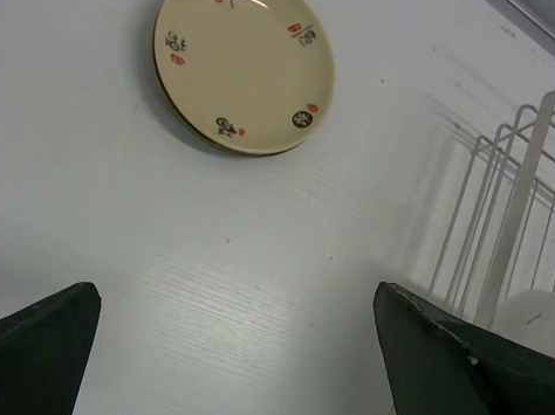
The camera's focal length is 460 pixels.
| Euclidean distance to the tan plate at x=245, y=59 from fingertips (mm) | 269 |
